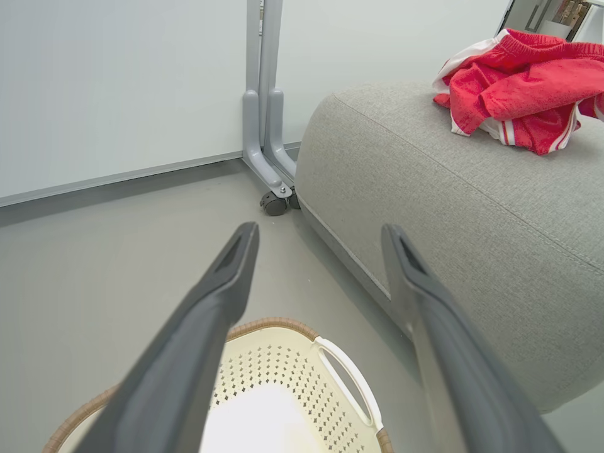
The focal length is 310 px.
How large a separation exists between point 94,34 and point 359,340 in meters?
0.690

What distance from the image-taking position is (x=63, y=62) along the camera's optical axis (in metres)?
0.501

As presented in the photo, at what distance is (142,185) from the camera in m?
0.769

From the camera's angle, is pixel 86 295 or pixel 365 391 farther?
pixel 86 295

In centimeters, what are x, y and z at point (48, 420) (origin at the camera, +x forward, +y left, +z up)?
(40.2, 33.5, -25.7)

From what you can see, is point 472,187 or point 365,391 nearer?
point 365,391

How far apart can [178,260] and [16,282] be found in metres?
0.273

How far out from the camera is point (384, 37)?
829 millimetres

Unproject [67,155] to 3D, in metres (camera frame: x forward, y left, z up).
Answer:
(0.594, 0.455, 0.138)

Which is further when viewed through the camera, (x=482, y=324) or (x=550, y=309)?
(x=482, y=324)

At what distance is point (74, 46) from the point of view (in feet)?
1.627

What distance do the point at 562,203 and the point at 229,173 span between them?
72.5 cm

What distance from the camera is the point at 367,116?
1.540ft

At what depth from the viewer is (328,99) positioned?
1.784 ft

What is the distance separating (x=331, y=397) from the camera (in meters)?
0.376

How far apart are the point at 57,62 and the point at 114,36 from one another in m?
0.101

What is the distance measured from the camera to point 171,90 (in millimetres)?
624
